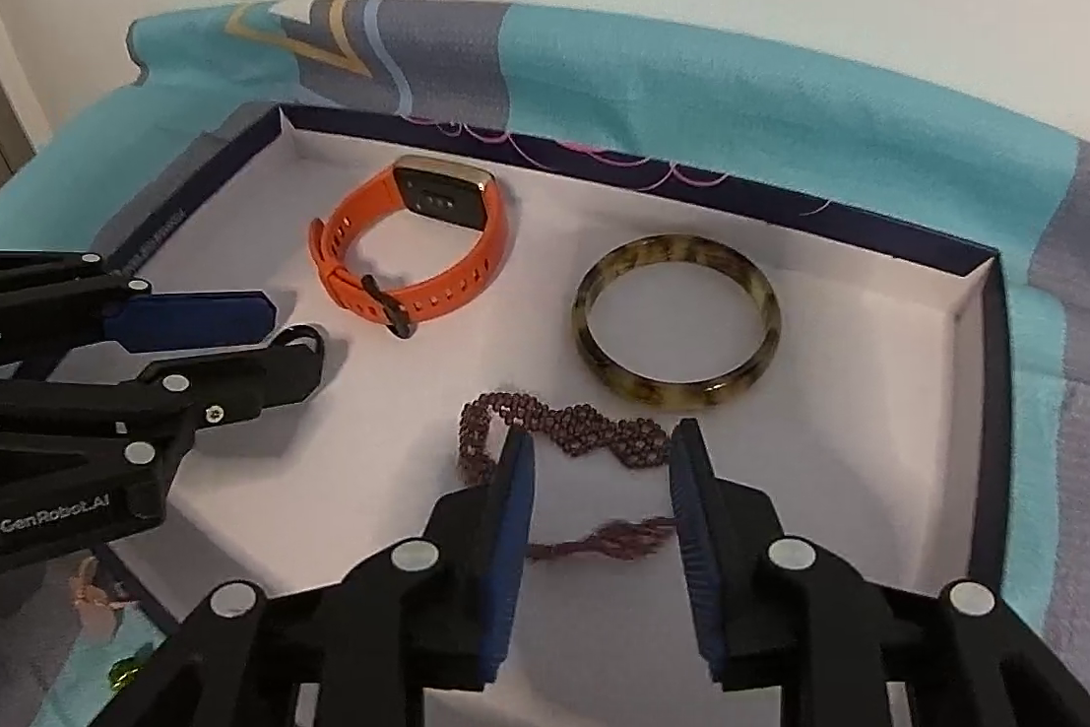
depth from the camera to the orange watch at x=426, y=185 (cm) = 20.5
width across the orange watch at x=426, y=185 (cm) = 6.6
